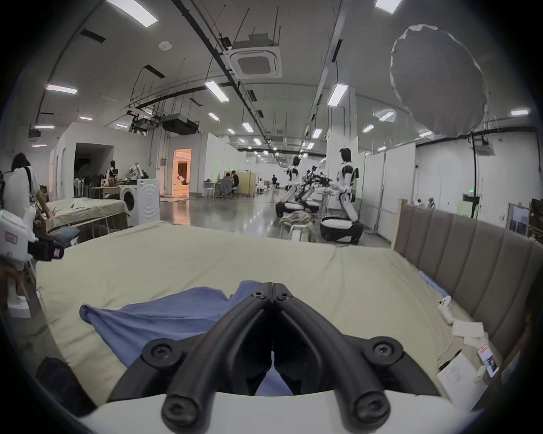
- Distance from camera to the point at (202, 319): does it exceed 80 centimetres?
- No.
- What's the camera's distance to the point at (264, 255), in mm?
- 814 millimetres.
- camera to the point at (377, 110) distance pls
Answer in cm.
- 540.3 centimetres.
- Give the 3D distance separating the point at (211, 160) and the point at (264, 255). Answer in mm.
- 7664 millimetres.
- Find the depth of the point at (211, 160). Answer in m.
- 7.248 metres.
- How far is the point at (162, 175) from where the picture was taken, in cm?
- 668.7 centimetres.
